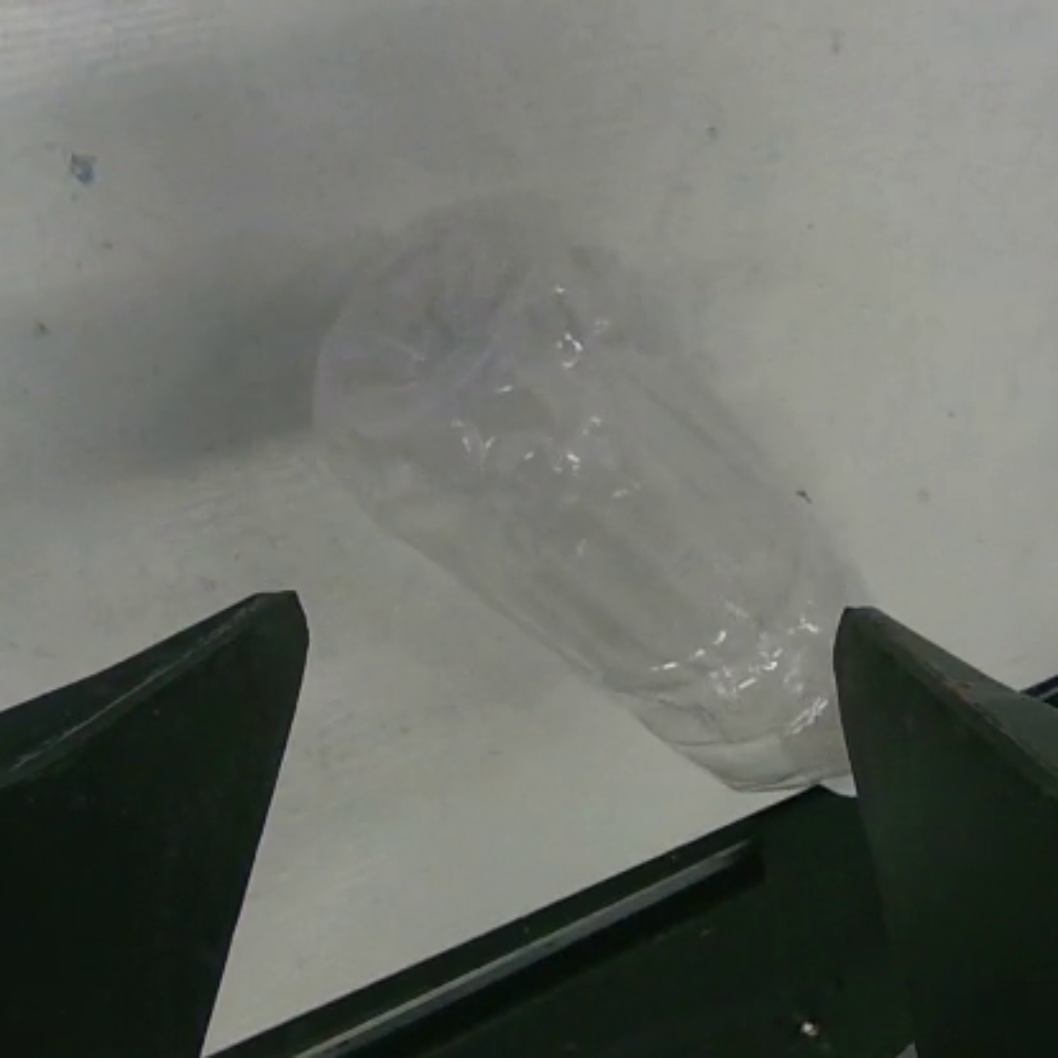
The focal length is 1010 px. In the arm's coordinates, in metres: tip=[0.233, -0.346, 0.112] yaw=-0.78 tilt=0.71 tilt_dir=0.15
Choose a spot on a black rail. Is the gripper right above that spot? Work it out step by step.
Black rail: at (555, 962)
Spot straight below the gripper: (398, 465)
Error right in the picture ≈ 0.042 m
Error up in the picture ≈ -0.167 m
Picture right, in the arm's axes = (cos(yaw), sin(yaw)) = (cos(-0.78), sin(-0.78)) = (0.711, -0.703)
Picture up, in the arm's axes = (-sin(yaw), cos(yaw)) = (0.703, 0.711)
Move = error right * picture right + error up * picture up = 0.042 * (0.711, -0.703) + (-0.167) * (0.703, 0.711) = (-0.088, -0.148) m
Goal = tip + move = (0.233, -0.346) + (-0.088, -0.148) = (0.145, -0.494) m
Distance to move = sqrt((-0.088)^2 + (-0.148)^2) = 0.172 m
Lined up (within 0.02 m)? 0.172 >= 0.02, so no
